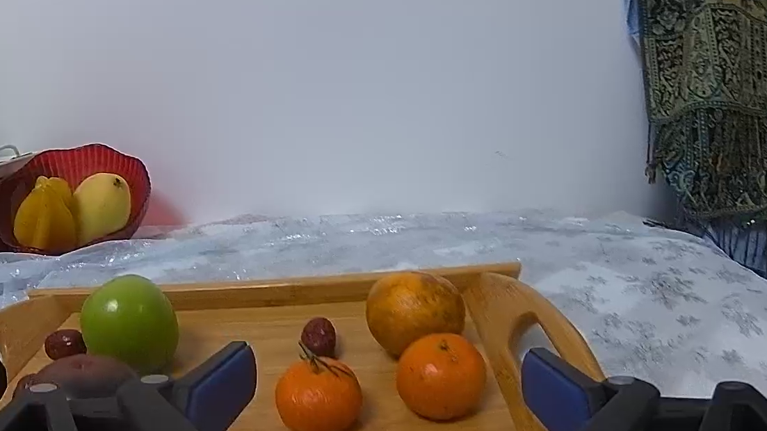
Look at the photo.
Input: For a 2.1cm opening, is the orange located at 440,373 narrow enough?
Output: no
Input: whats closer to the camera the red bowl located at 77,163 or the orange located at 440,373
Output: the orange
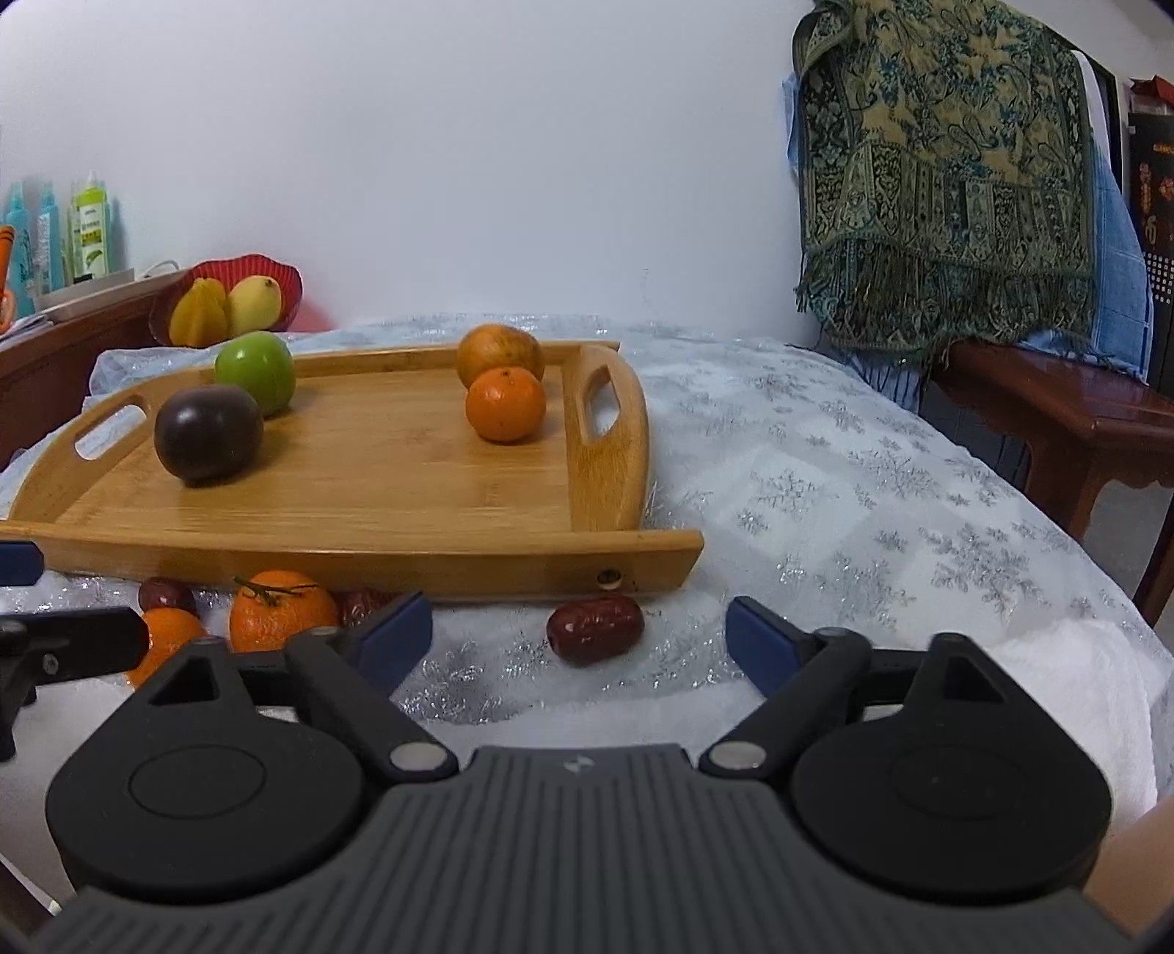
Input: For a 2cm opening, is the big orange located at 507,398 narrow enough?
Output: no
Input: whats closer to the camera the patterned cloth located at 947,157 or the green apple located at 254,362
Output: the green apple
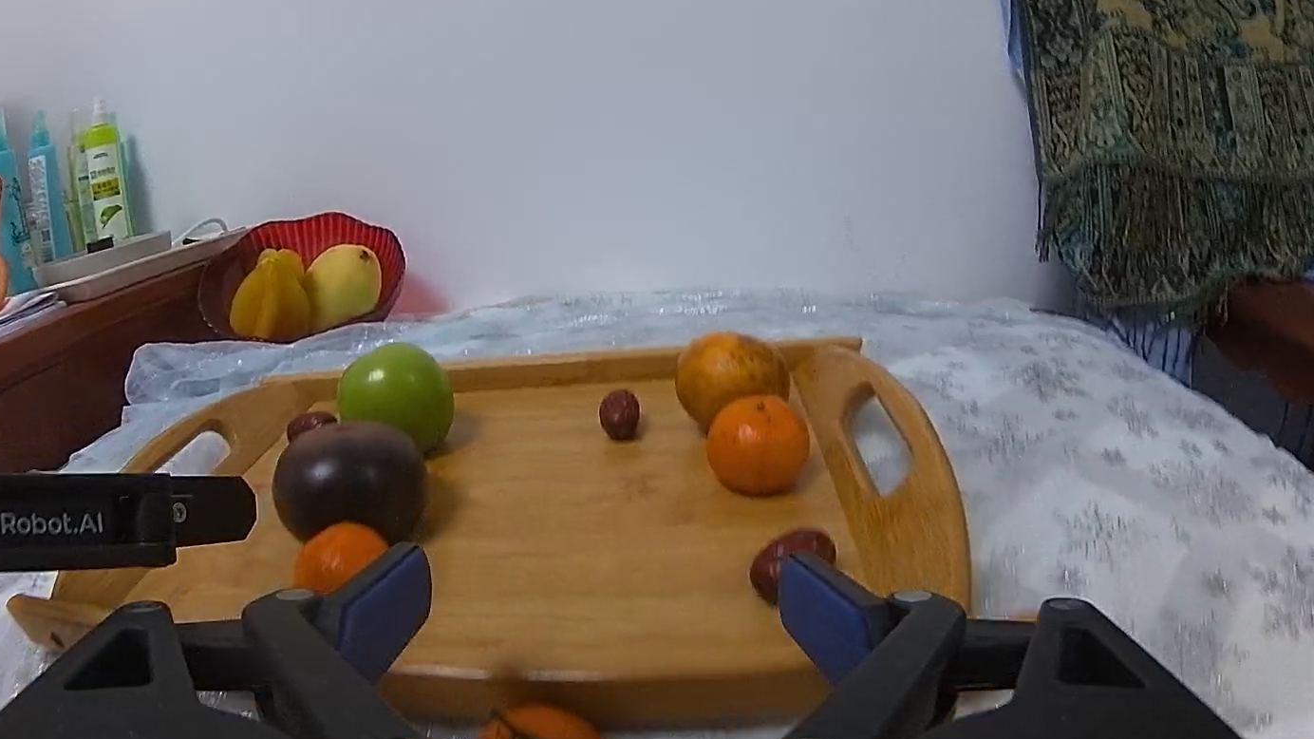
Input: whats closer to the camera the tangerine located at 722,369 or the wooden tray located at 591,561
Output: the wooden tray
